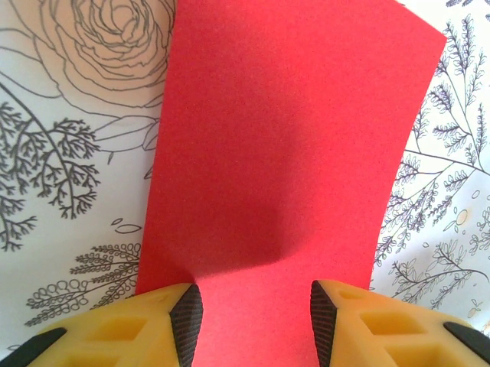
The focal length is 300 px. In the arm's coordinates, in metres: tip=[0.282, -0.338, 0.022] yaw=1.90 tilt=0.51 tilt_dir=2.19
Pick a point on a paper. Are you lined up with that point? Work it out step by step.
Paper: at (283, 153)
Where the gripper would land: (245, 283)
Offset right in the picture ≈ 0.014 m
Offset up in the picture ≈ 0.042 m
Picture right, in the arm's axes = (cos(yaw), sin(yaw)) = (cos(1.90), sin(1.90)) = (-0.323, 0.946)
Picture up, in the arm's axes = (-sin(yaw), cos(yaw)) = (-0.946, -0.323)
Move = offset right · picture right + offset up · picture up = 0.014 · (-0.323, 0.946) + 0.042 · (-0.946, -0.323) = (-0.044, 0.000) m
Target = tip + move = (0.282, -0.338) + (-0.044, 0.000) = (0.238, -0.338) m
Length of the move = √((-0.044)² + 0.000²) = 0.044 m
Lined up (within 0.02 m)? 0.044 ≥ 0.02, so no
